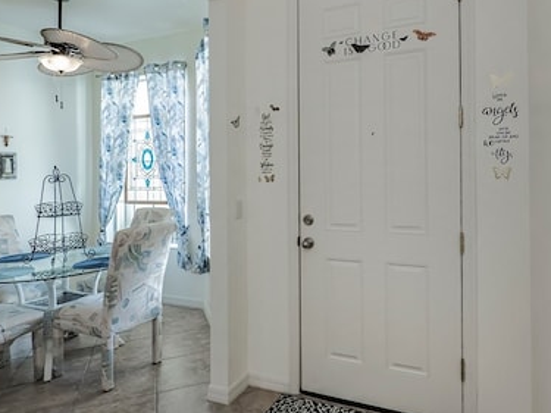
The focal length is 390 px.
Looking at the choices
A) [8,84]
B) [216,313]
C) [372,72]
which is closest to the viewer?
[372,72]

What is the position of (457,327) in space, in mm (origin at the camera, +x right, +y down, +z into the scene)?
(950, 613, 2027)

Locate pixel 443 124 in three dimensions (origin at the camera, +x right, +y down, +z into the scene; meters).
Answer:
(0.88, -0.43, 1.95)

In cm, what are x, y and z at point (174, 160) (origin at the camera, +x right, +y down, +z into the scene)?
(-105, -50, 423)

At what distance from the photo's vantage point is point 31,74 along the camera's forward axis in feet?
14.4

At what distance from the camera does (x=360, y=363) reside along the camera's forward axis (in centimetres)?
231

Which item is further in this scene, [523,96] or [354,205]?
[354,205]

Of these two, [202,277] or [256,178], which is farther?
[202,277]

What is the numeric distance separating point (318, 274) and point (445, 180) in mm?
924

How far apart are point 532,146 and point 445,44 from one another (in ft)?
2.22

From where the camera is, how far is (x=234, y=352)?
253 centimetres

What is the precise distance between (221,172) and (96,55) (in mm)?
1172

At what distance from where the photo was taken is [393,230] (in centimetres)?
214

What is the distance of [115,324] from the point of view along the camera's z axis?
8.99 feet

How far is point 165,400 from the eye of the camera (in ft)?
8.52

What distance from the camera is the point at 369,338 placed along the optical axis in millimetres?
2274

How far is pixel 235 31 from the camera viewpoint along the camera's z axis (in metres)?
2.37

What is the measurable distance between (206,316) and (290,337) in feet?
5.92

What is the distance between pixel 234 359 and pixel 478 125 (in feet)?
6.36

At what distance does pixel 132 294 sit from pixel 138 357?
2.37 feet

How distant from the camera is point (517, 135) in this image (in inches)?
69.9

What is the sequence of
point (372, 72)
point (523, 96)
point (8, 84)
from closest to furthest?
point (523, 96) < point (372, 72) < point (8, 84)
